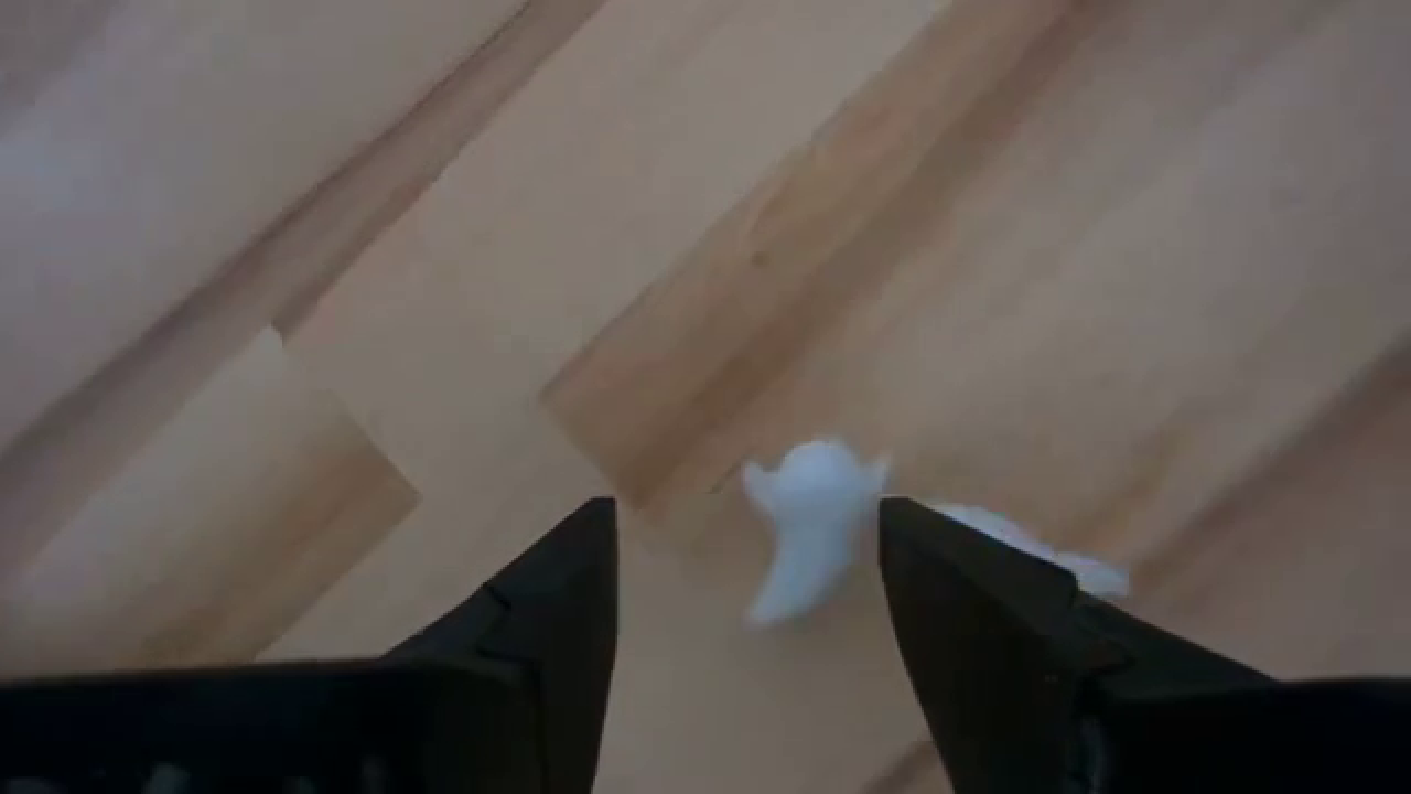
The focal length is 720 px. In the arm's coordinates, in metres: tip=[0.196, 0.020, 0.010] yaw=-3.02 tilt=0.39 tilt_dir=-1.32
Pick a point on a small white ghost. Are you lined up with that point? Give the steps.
Small white ghost: at (816, 497)
Spot straight below the gripper: (772, 510)
Error right in the image ~ 0.007 m
Error up in the image ~ 0.003 m
Image right, in the arm's axes = (cos(yaw), sin(yaw)) = (cos(-3.02), sin(-3.02)) = (-0.993, -0.121)
Image up, in the arm's axes = (-sin(yaw), cos(yaw)) = (0.121, -0.993)
Move = error right * image right + error up * image up = 0.007 * (-0.993, -0.121) + 0.003 * (0.121, -0.993) = (-0.007, -0.004) m
Target = tip + move = (0.196, 0.020) + (-0.007, -0.004) = (0.189, 0.016) m
Length of the move = sqrt((-0.007)**2 + (-0.004)**2) = 0.008 m
Lined up (within 0.02 m)? 0.008 < 0.02, so yes
